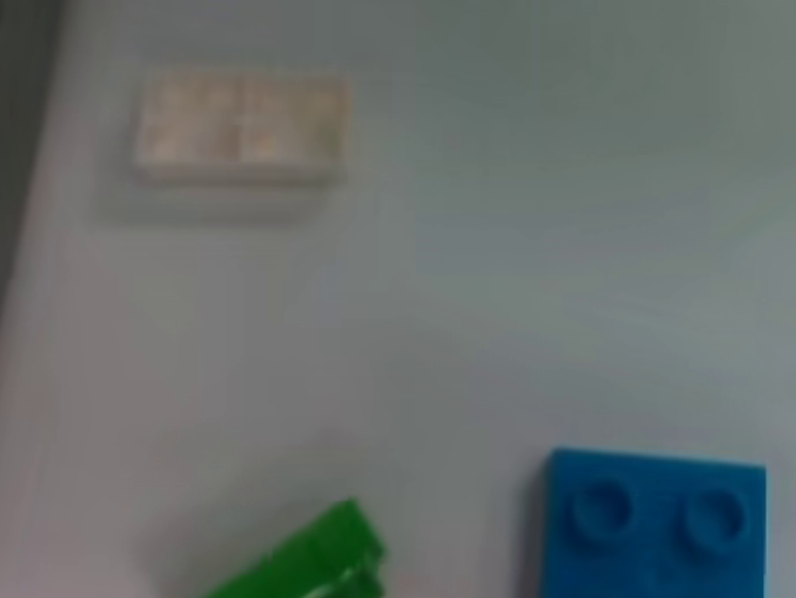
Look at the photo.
**Question:** What's the span of the cream block near <243, 128> along its longest direction?
**Answer:** 32 millimeters

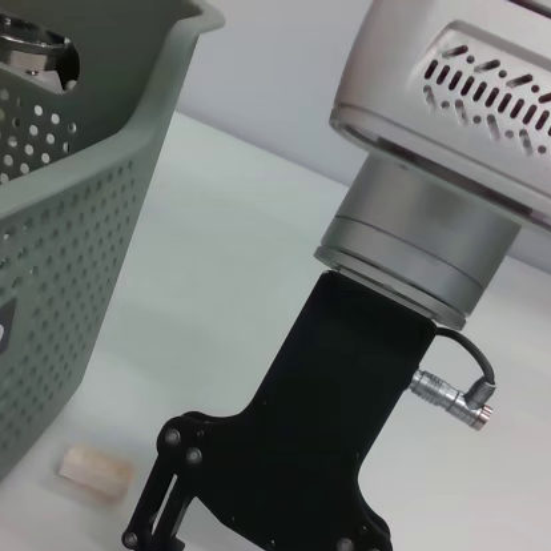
**Question:** What's the span of the pale cream block near <93, 470> along its longest direction?
**Answer:** 31 millimeters

